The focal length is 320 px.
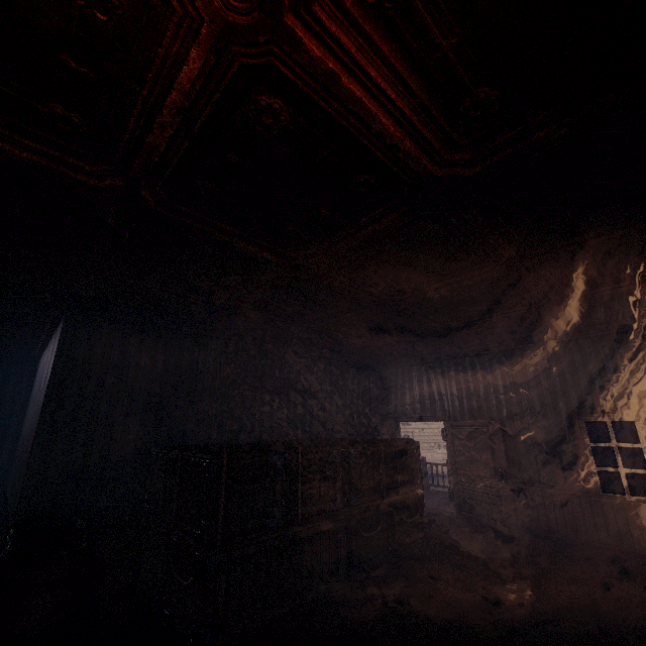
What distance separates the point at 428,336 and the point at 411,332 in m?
0.57

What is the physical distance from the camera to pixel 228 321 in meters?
6.01

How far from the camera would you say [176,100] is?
1.95 meters

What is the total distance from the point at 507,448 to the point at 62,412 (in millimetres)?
8371

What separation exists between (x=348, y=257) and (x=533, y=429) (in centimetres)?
608

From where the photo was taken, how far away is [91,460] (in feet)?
15.1

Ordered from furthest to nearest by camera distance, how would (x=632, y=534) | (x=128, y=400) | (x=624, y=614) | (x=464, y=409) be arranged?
(x=464, y=409), (x=632, y=534), (x=128, y=400), (x=624, y=614)

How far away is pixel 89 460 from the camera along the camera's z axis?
4.60m

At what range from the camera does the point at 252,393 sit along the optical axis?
663 centimetres

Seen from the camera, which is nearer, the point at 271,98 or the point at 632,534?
the point at 271,98

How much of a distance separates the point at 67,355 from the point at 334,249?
4203mm

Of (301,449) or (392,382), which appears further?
(392,382)

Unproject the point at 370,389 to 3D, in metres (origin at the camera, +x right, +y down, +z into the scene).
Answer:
(1.37, 1.89, 9.26)

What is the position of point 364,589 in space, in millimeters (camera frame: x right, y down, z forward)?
(557, 3552, 4297)

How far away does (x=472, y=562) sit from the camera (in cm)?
513

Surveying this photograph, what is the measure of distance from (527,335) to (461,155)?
607 centimetres

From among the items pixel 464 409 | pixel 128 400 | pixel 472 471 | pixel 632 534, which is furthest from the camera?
pixel 464 409

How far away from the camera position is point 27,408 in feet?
24.9

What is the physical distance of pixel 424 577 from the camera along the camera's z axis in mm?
4629

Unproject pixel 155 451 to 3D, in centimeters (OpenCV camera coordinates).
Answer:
(-245, 189, 473)

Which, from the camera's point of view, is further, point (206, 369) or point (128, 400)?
point (206, 369)

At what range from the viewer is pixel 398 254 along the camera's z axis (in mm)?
3730

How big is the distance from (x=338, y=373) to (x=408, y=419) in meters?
2.46
